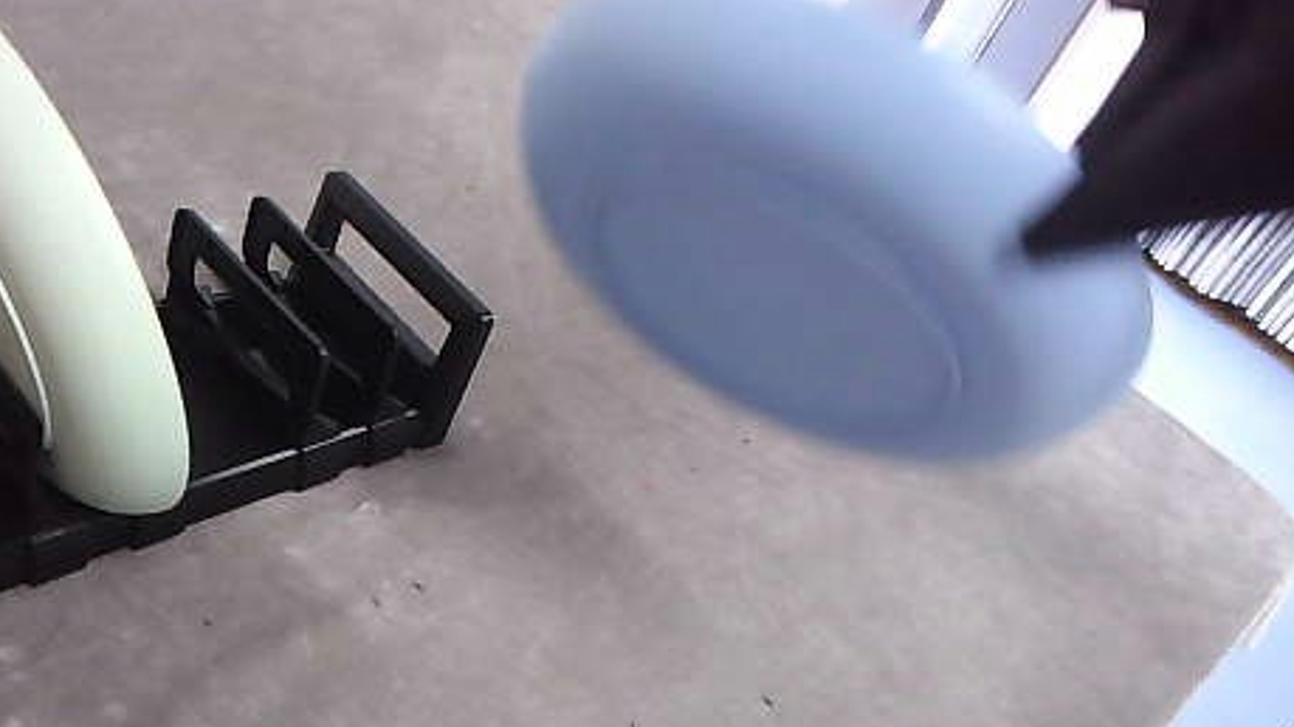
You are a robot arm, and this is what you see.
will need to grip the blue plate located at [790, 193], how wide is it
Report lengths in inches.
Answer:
8.0
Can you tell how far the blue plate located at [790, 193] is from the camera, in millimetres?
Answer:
364
